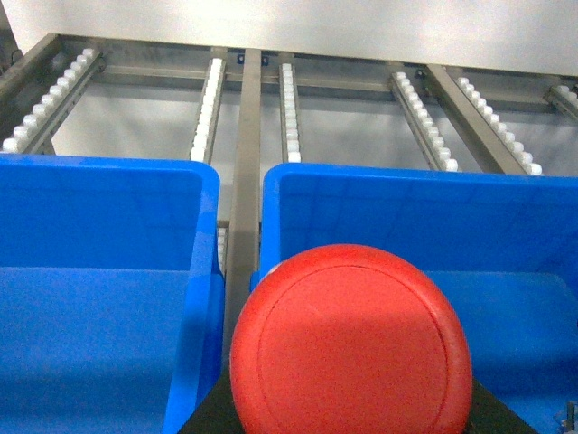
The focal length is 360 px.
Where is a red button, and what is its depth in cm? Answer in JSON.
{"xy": [349, 339], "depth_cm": 6.3}
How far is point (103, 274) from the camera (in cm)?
41.9
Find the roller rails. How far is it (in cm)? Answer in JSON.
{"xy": [290, 99], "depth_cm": 79.3}
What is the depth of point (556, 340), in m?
0.433
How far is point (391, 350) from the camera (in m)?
0.063
